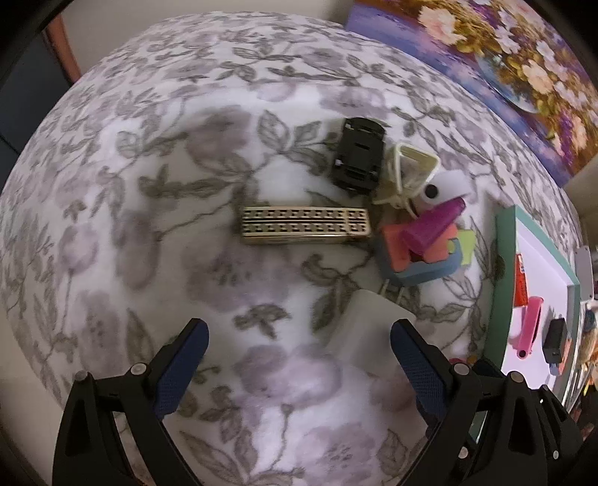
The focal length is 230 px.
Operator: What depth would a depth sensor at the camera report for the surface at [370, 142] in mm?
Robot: 147 mm
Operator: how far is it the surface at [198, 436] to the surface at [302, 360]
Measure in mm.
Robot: 95 mm
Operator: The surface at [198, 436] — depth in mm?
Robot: 110 mm
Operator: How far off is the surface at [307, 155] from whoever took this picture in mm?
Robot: 165 mm
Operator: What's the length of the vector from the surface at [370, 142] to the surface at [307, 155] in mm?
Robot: 49 mm
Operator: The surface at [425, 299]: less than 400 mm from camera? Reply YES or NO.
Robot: YES
